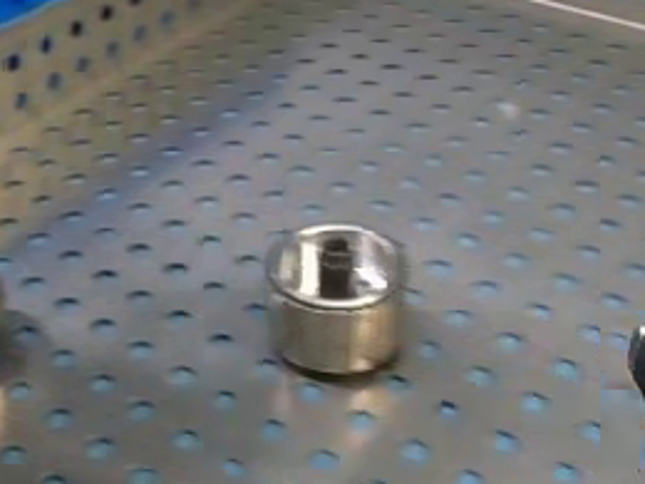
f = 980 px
What is the depth value of the surface at x=169, y=378?
Options: 164 millimetres | 565 millimetres | 248 millimetres | 374 millimetres
248 millimetres

What is the depth value of the surface at x=194, y=433?
Options: 234 millimetres | 433 millimetres | 1491 millimetres | 804 millimetres
234 millimetres

What is the depth value of the surface at x=140, y=388?
Options: 143 millimetres | 83 millimetres | 243 millimetres | 49 millimetres
243 millimetres

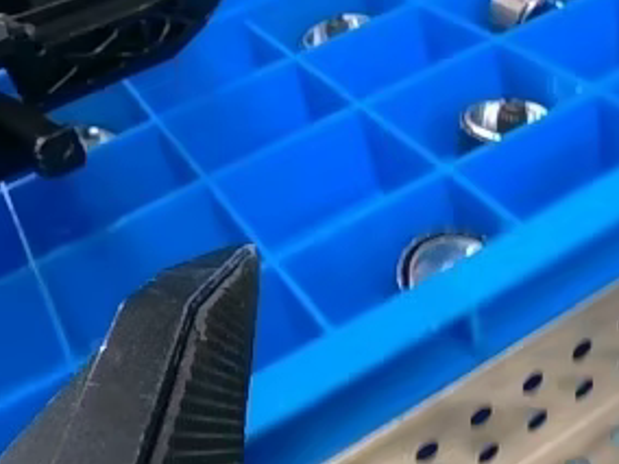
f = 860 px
What is the depth value of the surface at x=426, y=419?
Options: 252 millimetres | 126 millimetres | 89 millimetres | 178 millimetres
178 millimetres

What is the depth value of the surface at x=613, y=140?
Options: 245 millimetres | 344 millimetres | 174 millimetres | 484 millimetres
245 millimetres

What is the depth value of the surface at x=25, y=203?
Options: 441 millimetres | 270 millimetres
270 millimetres

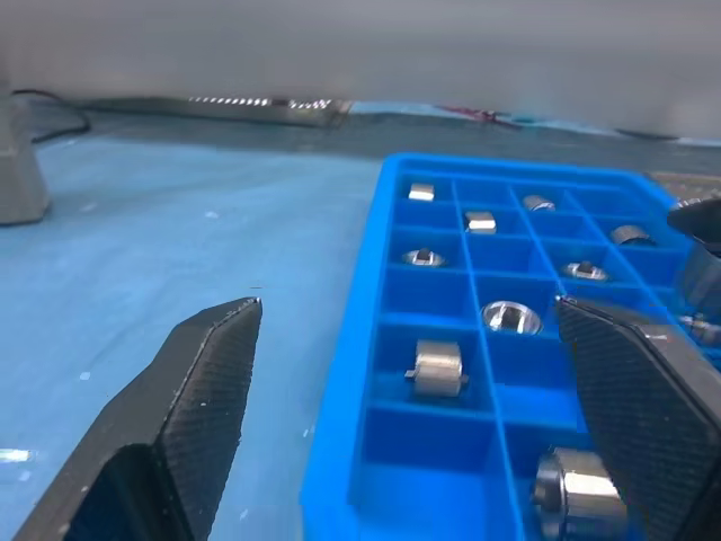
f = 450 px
What is the depth value of the surface at x=436, y=249?
Options: 315 millimetres | 180 millimetres | 103 millimetres
315 millimetres

What is the depth value of the surface at x=95, y=136?
Options: 627 millimetres | 429 millimetres | 201 millimetres | 294 millimetres
627 millimetres

What is the depth value of the surface at x=9, y=216?
Options: 572 millimetres | 379 millimetres
379 millimetres

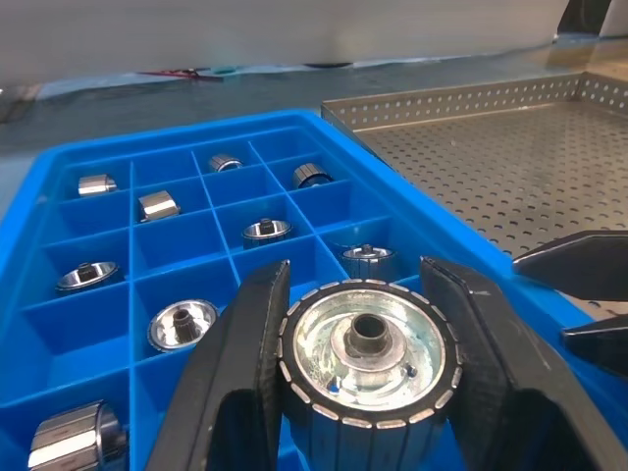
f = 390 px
What is the depth value of the surface at x=374, y=336?
Options: 153 millimetres | 42 millimetres | 22 millimetres | 80 millimetres
80 millimetres

What is the depth value of the surface at x=428, y=162?
Options: 129 millimetres | 228 millimetres | 403 millimetres
403 millimetres

What is the depth value of the surface at x=483, y=106?
Options: 1013 millimetres | 526 millimetres
526 millimetres

